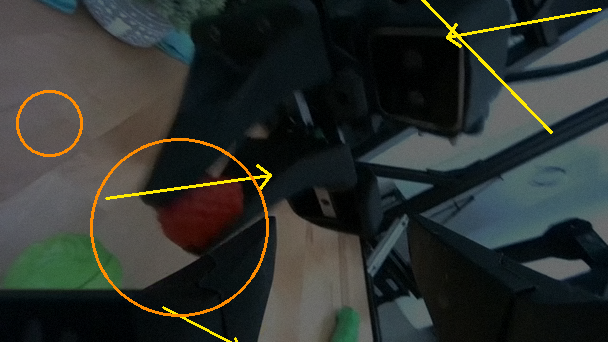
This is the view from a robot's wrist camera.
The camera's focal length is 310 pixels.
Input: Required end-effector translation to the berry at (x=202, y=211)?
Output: 0.044m left, 0.009m up, 0.006m back
